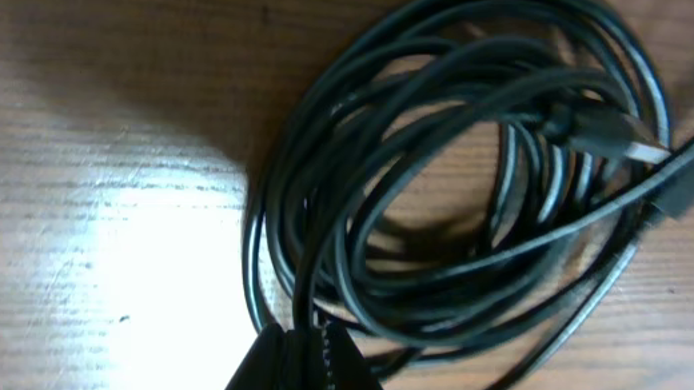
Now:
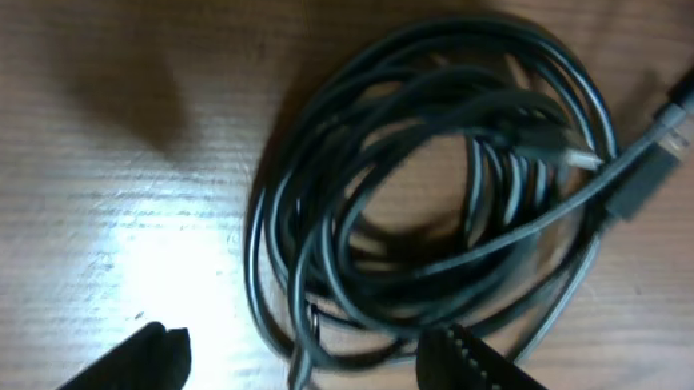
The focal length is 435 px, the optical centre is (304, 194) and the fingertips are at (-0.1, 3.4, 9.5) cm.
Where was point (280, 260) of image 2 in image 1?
[284, 262]
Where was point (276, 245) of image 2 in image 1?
[280, 244]
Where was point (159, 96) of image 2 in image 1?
[141, 68]
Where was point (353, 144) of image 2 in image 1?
[375, 129]
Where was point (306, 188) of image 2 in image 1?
[317, 181]
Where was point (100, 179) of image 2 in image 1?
[76, 166]
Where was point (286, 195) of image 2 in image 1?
[292, 188]
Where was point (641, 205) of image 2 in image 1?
[693, 200]
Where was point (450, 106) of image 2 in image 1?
[491, 85]
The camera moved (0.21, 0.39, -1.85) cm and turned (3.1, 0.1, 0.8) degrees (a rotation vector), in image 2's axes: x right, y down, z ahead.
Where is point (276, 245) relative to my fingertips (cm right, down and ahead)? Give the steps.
Same point in image 1: (280, 244)
Lens distortion: small
Without the rotation = (280, 244) rotated by (-3.1, -0.1, -0.8) degrees = (280, 268)
Disparity in y = 268 − 245 = 23 px
Pixels from centre = 268 − 194 = 74 px
Depth = (focal length × move down − pixels from centre × move ahead) ÷ disparity = (435 × 0.39 − 74 × (-1.85)) ÷ 23 = (169.65 − (-136.9)) ÷ 23 = 306.55 ÷ 23 = 13.3 cm
Right of the camera = (x − centre x) × depth ÷ focal length = (276 − 304) × 13.3 ÷ 435 = -0.9 cm
Down from the camera = (y − centre y) × depth ÷ focal length = (245 − 194) × 13.3 ÷ 435 = 1.6 cm
Offset = (right, down, depth) − fingertips = (-0.9, 1.6, 13.3) − (-0.1, 3.4, 9.5) = (-0.8, -1.8, 3.8) cm
Would closing now pinch that exact spot? no
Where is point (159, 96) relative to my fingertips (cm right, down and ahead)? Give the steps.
Same point in image 1: (141, 68)
Lens distortion: small
Without the rotation = (141, 68) rotated by (-3.1, -0.1, -0.8) degrees = (141, 95)
Disparity in x = 141 − 159 = -18 px
Pixels from centre = 141 − 304 = -163 px
Depth = (focal length × move right − pixels from centre × move ahead) ÷ disparity = (435 × 0.21 − (-163) × (-1.85)) ÷ (-18) = (91.35 − 301.55) ÷ (-18) = -210.2 ÷ (-18) = 11.7 cm
Right of the camera = (x − centre x) × depth ÷ focal length = (159 − 304) × 11.7 ÷ 435 = -3.9 cm
Down from the camera = (y − centre y) × depth ÷ focal length = (96 − 194) × 11.7 ÷ 435 = -2.6 cm
Offset = (right, down, depth) − fingertips = (-3.9, -2.6, 11.7) − (-0.1, 3.4, 9.5) = (-3.8, -6.0, 2.2) cm
Would closing now pinch that exact spot? no
